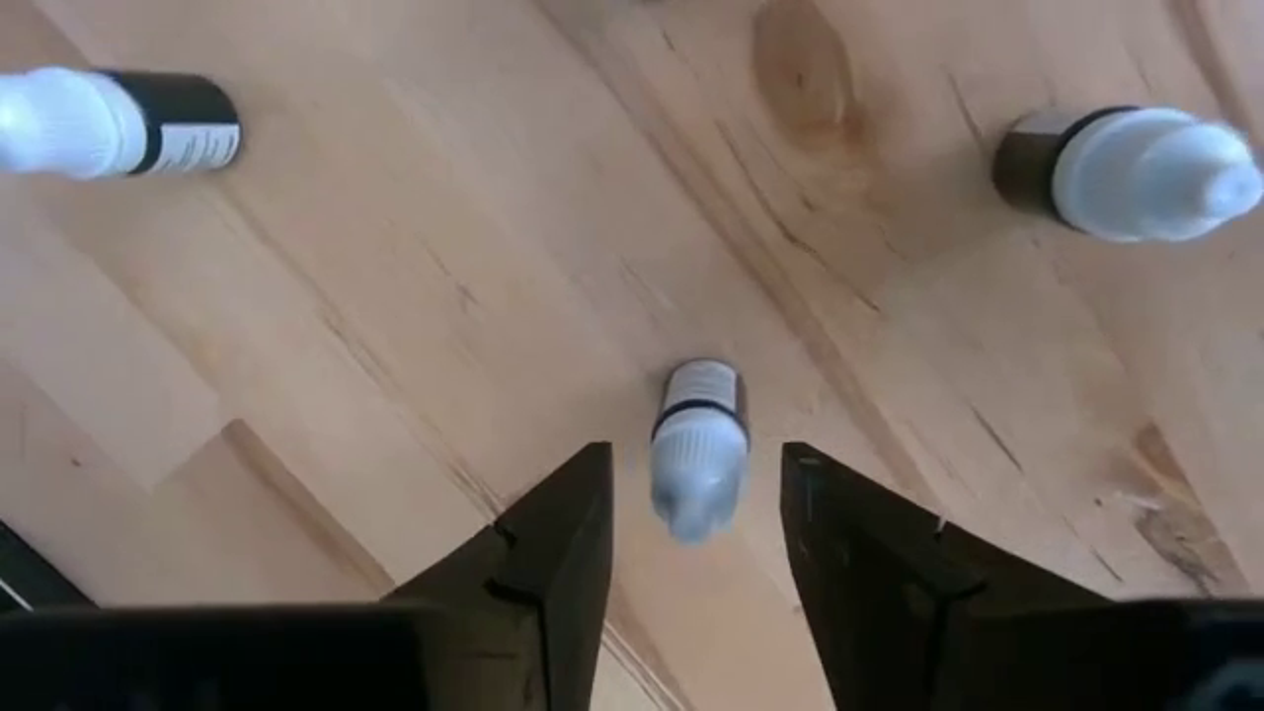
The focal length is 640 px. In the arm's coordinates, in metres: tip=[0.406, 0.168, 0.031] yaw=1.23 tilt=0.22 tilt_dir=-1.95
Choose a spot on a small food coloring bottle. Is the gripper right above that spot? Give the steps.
Small food coloring bottle: at (696, 445)
Spot straight below the gripper: (704, 465)
Gap right in the image ≈ -0.001 m
Gap up in the image ≈ 0.004 m
Image right, in the arm's axes = (cos(yaw), sin(yaw)) = (cos(1.23), sin(1.23)) = (0.334, 0.942)
Image up, in the arm's axes = (-sin(yaw), cos(yaw)) = (-0.942, 0.334)
Move = gap right * image right + gap up * image up = -0.001 * (0.334, 0.942) + 0.004 * (-0.942, 0.334) = (-0.004, 0.000) m
Target = tip + move = (0.406, 0.168) + (-0.004, 0.000) = (0.402, 0.168) m
Distance to move = sqrt((-0.004)^2 + 0.000^2) = 0.004 m
Lined up (within 0.02 m)? 0.004 < 0.02, so yes
